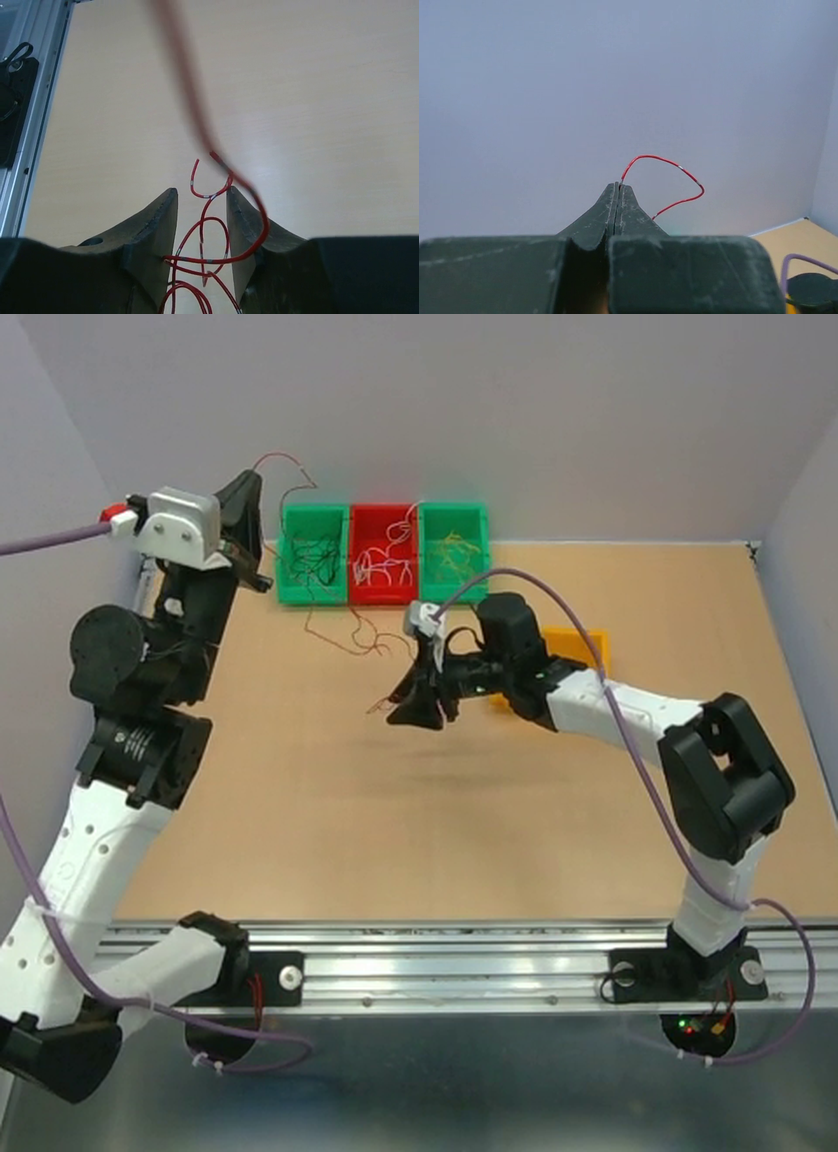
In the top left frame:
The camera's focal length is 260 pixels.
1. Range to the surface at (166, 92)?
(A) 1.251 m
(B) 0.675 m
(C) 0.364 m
(C) 0.364 m
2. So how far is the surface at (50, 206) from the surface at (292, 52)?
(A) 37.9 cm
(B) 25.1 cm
(A) 37.9 cm
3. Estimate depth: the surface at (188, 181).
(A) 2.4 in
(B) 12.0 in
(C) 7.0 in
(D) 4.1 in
(B) 12.0 in
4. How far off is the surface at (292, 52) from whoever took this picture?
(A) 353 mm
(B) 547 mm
(A) 353 mm
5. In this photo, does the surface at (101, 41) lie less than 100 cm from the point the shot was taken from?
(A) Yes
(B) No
(A) Yes
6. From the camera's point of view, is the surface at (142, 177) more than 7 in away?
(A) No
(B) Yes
(B) Yes
